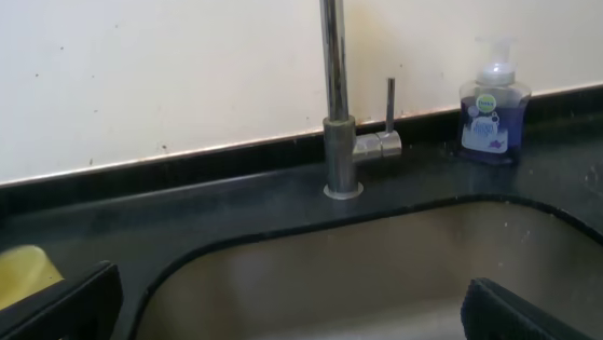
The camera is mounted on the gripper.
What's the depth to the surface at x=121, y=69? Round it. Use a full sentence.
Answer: The surface at x=121, y=69 appears at a camera distance of 44 centimeters.
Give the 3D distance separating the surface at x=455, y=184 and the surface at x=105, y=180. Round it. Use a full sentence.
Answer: The distance from the surface at x=455, y=184 to the surface at x=105, y=180 is 47 centimeters.
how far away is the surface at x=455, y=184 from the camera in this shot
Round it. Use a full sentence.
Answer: The image puts the surface at x=455, y=184 at a depth of 44 centimeters.
